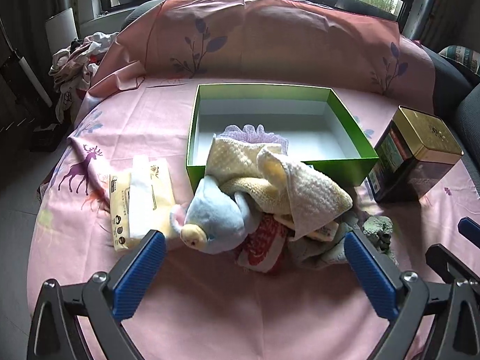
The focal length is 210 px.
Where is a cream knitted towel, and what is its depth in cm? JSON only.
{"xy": [280, 184], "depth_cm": 19.5}
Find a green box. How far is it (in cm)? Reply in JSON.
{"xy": [325, 137], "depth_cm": 40.4}
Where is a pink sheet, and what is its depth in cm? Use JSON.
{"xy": [215, 327], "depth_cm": 19.3}
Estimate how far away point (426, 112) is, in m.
0.601
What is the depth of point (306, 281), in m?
0.238
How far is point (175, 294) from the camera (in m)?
0.211
